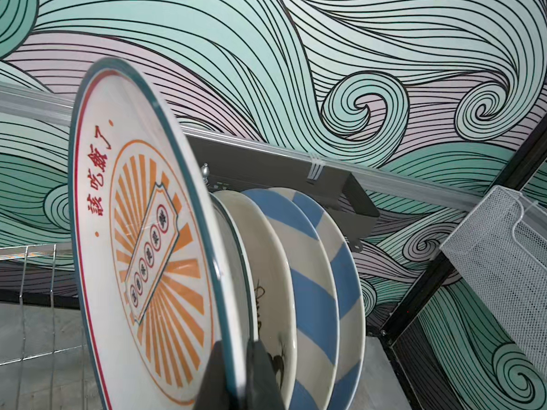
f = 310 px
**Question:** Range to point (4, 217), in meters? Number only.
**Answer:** 0.495

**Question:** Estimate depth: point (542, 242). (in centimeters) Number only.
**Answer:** 52.8

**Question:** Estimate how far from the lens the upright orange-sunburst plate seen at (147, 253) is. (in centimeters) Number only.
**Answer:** 16.4

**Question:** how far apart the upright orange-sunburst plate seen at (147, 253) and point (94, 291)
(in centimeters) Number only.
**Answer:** 7.7

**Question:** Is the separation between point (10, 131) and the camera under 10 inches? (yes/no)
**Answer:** no

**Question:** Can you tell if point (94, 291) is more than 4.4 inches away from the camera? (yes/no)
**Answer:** yes

